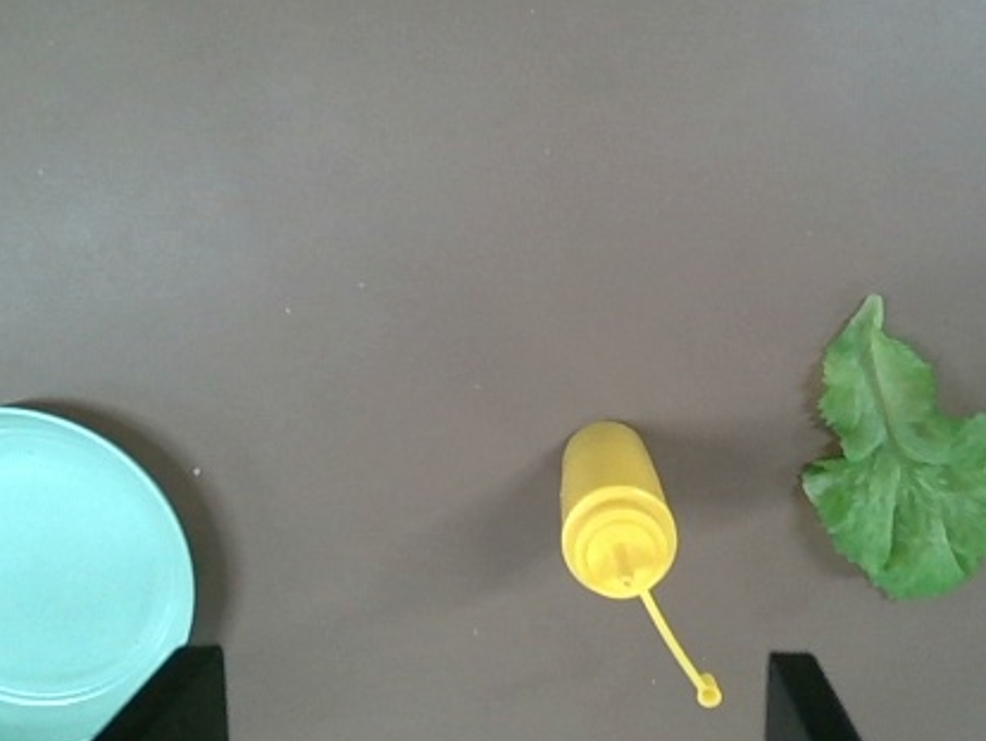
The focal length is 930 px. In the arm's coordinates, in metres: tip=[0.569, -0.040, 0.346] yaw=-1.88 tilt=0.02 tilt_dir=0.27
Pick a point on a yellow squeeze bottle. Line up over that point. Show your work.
Yellow squeeze bottle: pixel (615, 508)
Spot straight below the gripper: (546, 382)
Error right in the picture ~ 0.030 m
Error up in the picture ~ -0.031 m
Picture right, in the arm's axes = (cos(yaw), sin(yaw)) = (cos(-1.88), sin(-1.88)) = (-0.304, -0.953)
Picture up, in the arm's axes = (-sin(yaw), cos(yaw)) = (0.953, -0.304)
Move = error right * picture right + error up * picture up = 0.030 * (-0.304, -0.953) + (-0.031) * (0.953, -0.304) = (-0.039, -0.019) m
Target = tip + move = (0.569, -0.040) + (-0.039, -0.019) = (0.530, -0.059) m
Distance to move = sqrt((-0.039)**2 + (-0.019)**2) = 0.043 m
Lined up to begin with (within 0.02 m)? 0.043 >= 0.02, so no
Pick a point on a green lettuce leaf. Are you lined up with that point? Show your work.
Green lettuce leaf: pixel (906, 468)
Spot straight below the gripper: (546, 382)
Error right in the picture ~ 0.198 m
Error up in the picture ~ -0.051 m
Picture right, in the arm's axes = (cos(yaw), sin(yaw)) = (cos(-1.88), sin(-1.88)) = (-0.304, -0.953)
Picture up, in the arm's axes = (-sin(yaw), cos(yaw)) = (0.953, -0.304)
Move = error right * picture right + error up * picture up = 0.198 * (-0.304, -0.953) + (-0.051) * (0.953, -0.304) = (-0.109, -0.173) m
Target = tip + move = (0.569, -0.040) + (-0.109, -0.173) = (0.460, -0.213) m
Distance to move = sqrt((-0.109)**2 + (-0.173)**2) = 0.204 m
Lined up (within 0.02 m)? 0.204 >= 0.02, so no
